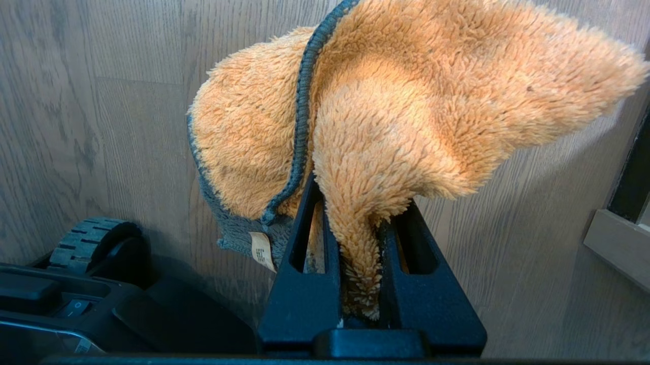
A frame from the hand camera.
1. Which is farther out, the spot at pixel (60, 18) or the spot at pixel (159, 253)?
The spot at pixel (159, 253) is farther.
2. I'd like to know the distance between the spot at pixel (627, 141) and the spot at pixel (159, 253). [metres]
Estimated: 0.751 metres.
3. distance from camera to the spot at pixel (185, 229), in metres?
Maybe 0.530 metres.
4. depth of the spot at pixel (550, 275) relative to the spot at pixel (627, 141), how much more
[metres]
That's about 0.072 metres.
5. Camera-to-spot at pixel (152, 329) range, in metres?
Roughly 0.347 metres from the viewpoint.
